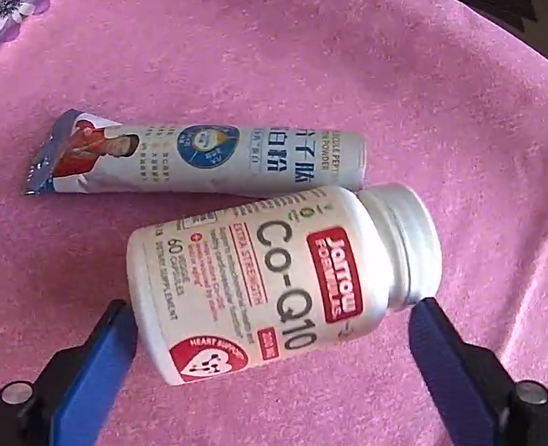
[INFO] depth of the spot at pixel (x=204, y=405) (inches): 5.2
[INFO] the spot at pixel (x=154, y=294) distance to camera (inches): 3.8
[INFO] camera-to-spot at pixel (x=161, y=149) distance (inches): 5.2
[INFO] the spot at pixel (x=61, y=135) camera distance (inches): 5.7
